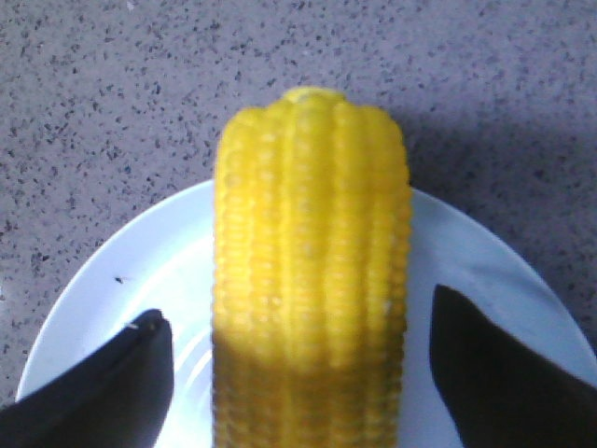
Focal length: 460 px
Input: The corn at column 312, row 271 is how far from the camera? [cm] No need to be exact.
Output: approximately 10 cm
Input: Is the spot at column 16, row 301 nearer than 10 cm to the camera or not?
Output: nope
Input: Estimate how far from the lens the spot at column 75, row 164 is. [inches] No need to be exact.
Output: approximately 7 in
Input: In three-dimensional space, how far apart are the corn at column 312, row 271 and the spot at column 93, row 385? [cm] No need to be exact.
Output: approximately 5 cm
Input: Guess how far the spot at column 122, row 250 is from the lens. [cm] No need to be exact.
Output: approximately 16 cm
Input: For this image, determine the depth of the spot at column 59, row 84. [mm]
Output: approximately 192 mm
